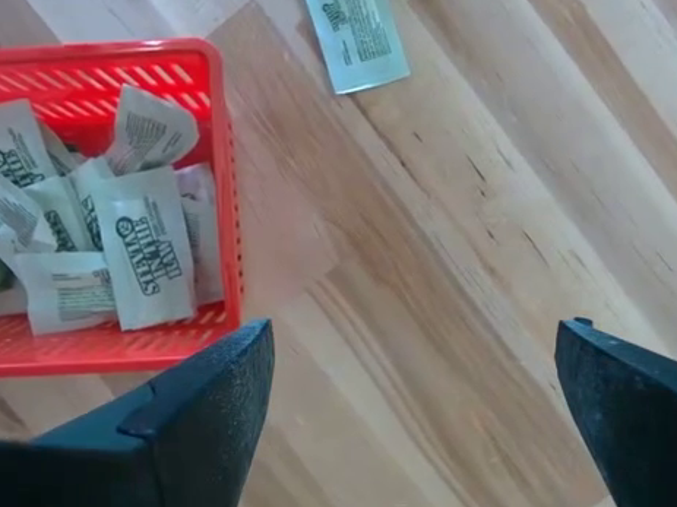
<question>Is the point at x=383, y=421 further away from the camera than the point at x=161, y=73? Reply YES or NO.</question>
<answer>YES</answer>
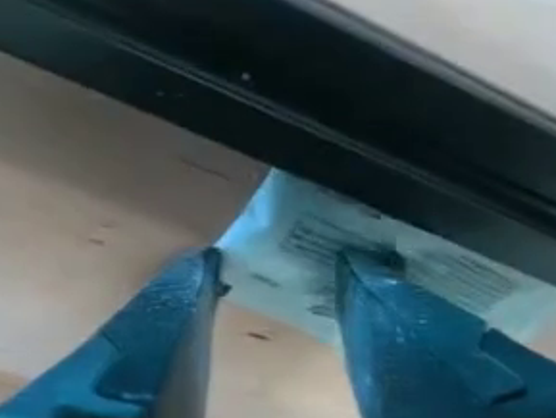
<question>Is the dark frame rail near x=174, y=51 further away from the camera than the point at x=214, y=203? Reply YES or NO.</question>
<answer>NO</answer>
